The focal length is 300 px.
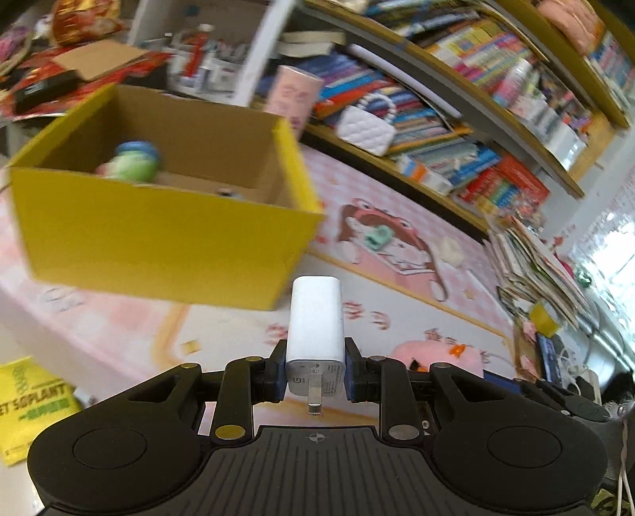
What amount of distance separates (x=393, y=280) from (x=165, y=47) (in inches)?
36.24

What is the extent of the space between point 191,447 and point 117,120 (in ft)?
1.318

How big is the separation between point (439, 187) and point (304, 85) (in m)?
0.447

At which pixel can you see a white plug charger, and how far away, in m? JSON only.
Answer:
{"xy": [316, 322], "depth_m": 0.132}

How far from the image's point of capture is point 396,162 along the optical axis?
2.353ft

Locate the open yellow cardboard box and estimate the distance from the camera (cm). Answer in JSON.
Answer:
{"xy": [158, 234], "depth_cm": 18.8}

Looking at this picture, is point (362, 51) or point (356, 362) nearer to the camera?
point (356, 362)

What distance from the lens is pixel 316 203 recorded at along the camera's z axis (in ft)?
0.731

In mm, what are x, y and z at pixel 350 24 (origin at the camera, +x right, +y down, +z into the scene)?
(76, -608, 524)

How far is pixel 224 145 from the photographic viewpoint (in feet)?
1.169

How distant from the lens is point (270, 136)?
1.192ft

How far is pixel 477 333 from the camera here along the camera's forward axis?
0.438 meters

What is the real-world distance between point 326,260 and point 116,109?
0.351 metres

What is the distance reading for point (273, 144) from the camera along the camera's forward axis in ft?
1.205

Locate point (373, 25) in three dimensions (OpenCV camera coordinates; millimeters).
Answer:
(119, -540, 465)

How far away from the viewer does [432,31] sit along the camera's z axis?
0.497 m

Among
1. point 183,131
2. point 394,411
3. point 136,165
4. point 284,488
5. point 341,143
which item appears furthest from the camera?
point 341,143

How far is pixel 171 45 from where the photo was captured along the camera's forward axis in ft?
2.002

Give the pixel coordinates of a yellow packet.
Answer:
(28,401)

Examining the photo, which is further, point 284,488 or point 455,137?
point 455,137
